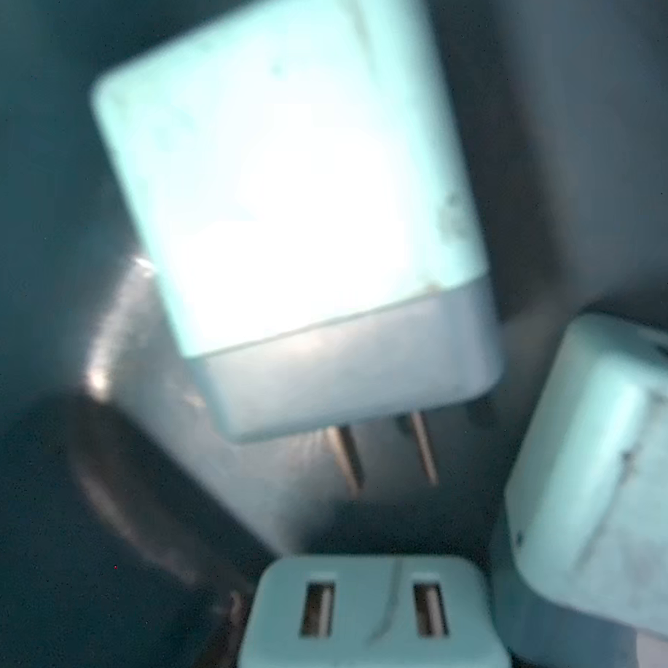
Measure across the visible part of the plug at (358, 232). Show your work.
Actual size: about 3.8 cm
Endpoints: (164, 302), (470, 192)
Size in pixels = sqrt((470 - 164)^2 + (302 - 192)^2) = 325 px
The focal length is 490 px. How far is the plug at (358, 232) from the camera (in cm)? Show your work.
Distance from the camera = focal length * actual size / size in pixels = 490 * 3.8 / 325 = 5.7 cm
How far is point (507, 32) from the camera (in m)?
0.067
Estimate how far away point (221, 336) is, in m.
0.061
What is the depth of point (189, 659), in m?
0.101
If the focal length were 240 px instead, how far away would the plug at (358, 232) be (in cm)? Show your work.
Distance from the camera = focal length * actual size / size in pixels = 240 * 3.8 / 325 = 2.8 cm
